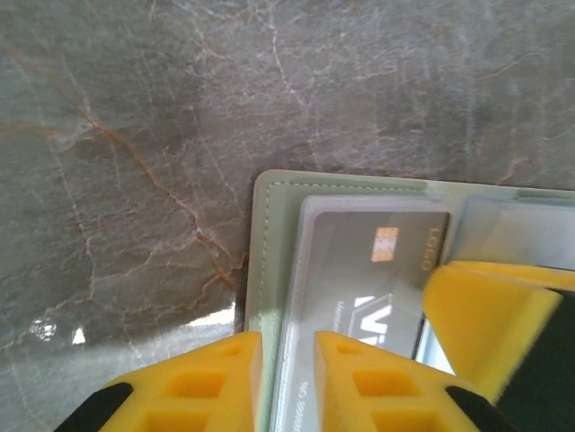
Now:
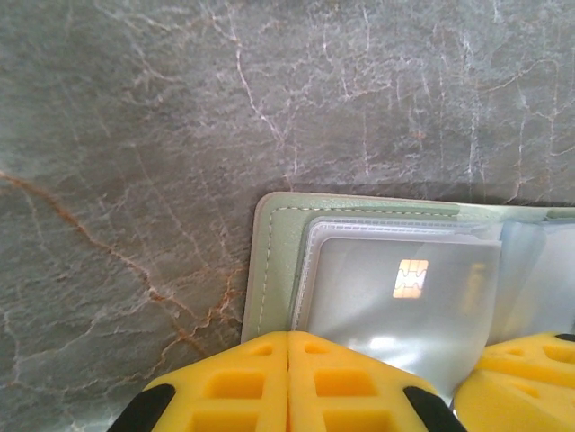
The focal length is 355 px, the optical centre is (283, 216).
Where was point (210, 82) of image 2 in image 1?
[252, 61]
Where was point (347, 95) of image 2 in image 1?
[360, 77]
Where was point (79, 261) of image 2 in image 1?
[145, 200]
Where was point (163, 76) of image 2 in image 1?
[216, 55]
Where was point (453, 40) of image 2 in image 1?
[450, 33]
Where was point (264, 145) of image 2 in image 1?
[292, 114]
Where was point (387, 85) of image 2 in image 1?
[394, 70]
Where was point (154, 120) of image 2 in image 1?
[208, 89]
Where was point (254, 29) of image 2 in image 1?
[287, 20]
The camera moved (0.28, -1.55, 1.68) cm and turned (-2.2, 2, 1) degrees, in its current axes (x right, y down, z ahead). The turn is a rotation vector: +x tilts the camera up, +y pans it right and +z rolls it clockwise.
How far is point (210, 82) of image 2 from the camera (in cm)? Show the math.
Match in image 1: (252, 61)
Lens distortion: small
With the camera's turn undone = (252, 61) rotated by (2.2, -2, -1) degrees = (236, 45)
Disparity in y = 45 - 82 = -37 px
Pixels from centre = 45 - 216 = -171 px
Depth = (focal length * move down - pixels from centre * move ahead) / disparity = (355 * (-1.55) - (-171) * 1.68) / (-37) = (-550.25 - (-287.28)) / (-37) = -262.97 / (-37) = 7.1 cm
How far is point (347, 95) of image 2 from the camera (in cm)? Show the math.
Match in image 1: (360, 77)
Lens distortion: small
With the camera's turn undone = (360, 77) rotated by (2.2, -2, -1) degrees = (346, 61)
Disparity in y = 61 - 95 = -34 px
Pixels from centre = 61 - 216 = -155 px
Depth = (focal length * move down - pixels from centre * move ahead) / disparity = (355 * (-1.55) - (-155) * 1.68) / (-34) = (-550.25 - (-260.4)) / (-34) = -289.85 / (-34) = 8.5 cm
